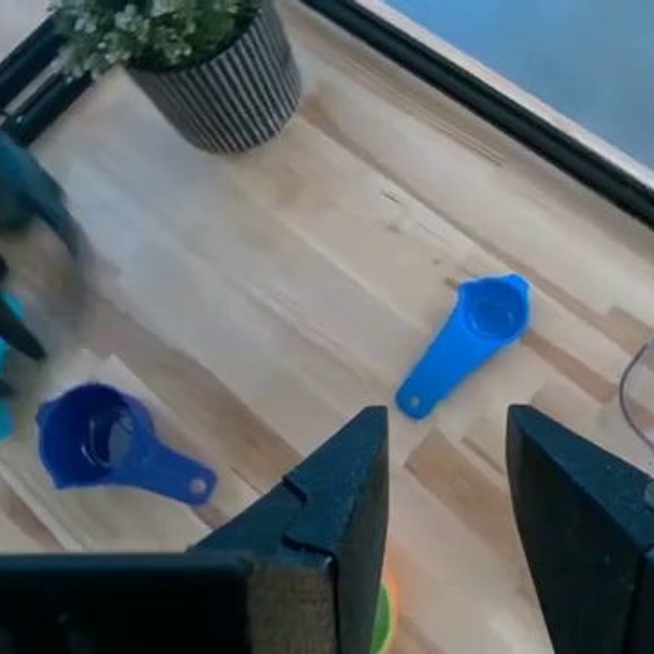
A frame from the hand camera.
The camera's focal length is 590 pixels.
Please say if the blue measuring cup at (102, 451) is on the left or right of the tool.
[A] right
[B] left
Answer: [B] left
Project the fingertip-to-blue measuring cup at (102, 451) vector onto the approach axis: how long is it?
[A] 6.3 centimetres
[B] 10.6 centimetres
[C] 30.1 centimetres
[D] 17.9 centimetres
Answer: [C] 30.1 centimetres
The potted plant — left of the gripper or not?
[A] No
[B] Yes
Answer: [B] Yes
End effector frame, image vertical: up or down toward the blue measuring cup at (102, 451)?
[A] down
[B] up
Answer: [A] down
